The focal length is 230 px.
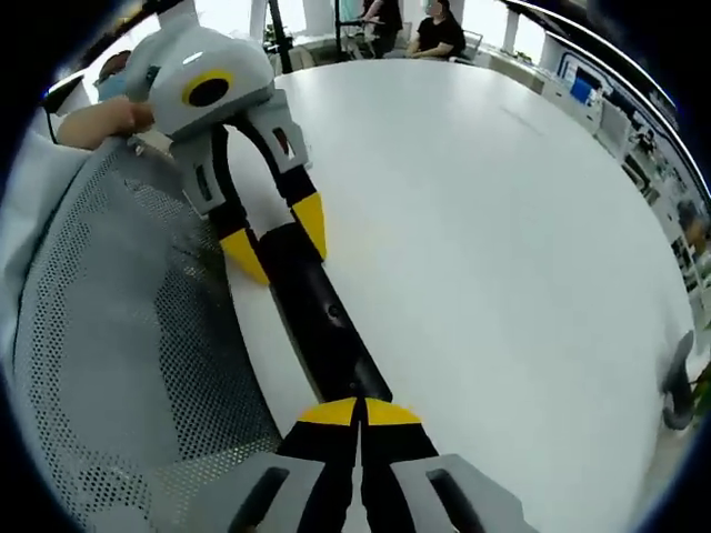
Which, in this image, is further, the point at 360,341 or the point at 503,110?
the point at 503,110

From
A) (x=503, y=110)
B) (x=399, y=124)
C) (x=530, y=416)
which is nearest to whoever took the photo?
(x=530, y=416)

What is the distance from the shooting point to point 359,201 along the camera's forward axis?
0.206m

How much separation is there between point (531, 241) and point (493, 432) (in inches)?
7.05

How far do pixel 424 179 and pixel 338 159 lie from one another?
0.098 m

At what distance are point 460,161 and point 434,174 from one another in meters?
0.052

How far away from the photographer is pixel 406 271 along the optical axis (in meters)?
0.176

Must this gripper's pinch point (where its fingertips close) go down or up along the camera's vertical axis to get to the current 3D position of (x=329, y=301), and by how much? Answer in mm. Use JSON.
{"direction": "up", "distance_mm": 45}

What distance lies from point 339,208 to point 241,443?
0.205 metres

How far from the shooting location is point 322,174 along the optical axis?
8.84 inches

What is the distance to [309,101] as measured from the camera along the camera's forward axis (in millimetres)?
323

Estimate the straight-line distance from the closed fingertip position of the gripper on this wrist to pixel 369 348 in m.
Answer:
0.029

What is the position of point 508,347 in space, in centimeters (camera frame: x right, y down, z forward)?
(11.5, 4.6, 14.7)

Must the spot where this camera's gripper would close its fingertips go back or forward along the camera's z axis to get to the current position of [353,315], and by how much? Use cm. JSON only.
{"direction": "forward", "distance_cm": 3.5}

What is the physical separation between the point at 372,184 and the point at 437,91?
36.6cm

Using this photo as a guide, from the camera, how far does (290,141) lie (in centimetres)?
13.3

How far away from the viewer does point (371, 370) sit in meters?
0.137

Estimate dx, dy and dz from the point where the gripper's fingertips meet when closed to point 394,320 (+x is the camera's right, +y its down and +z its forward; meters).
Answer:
(0.015, -0.031, 0.033)

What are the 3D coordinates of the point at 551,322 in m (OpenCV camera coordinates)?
(0.171, 0.032, 0.151)

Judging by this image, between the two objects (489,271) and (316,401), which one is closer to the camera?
(316,401)

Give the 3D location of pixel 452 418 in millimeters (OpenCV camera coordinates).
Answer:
(65, 89, 130)

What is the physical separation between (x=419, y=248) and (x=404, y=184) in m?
0.076

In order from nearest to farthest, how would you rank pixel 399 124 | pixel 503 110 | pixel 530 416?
pixel 530 416 → pixel 399 124 → pixel 503 110

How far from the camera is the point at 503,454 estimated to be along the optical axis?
11.3 centimetres

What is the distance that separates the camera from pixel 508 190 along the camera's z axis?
213mm

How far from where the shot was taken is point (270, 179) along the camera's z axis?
0.745ft

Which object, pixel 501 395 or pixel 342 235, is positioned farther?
pixel 342 235
